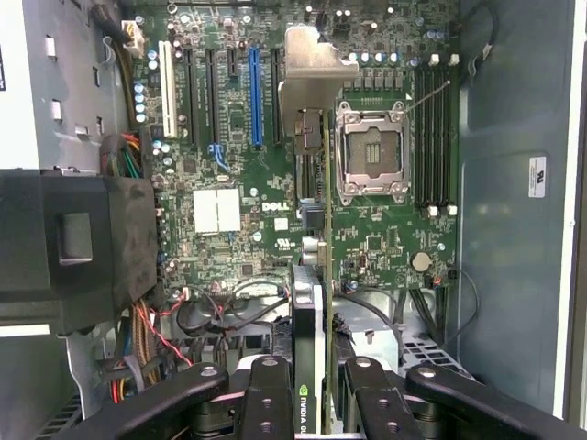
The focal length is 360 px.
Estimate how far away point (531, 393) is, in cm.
27.4
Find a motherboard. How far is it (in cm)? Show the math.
Position in the image: (248, 196)
Edges: (150, 147), (457, 142)
Apparent size = √((457 − 150)² + (147 − 142)²) = 307 px
True size ≈ 30.6 cm
Distance from the camera = focal length × true size ÷ apparent size = 360 × 30.6 ÷ 307 = 35.9 cm
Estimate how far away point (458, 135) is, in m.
0.37
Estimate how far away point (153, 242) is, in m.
0.32
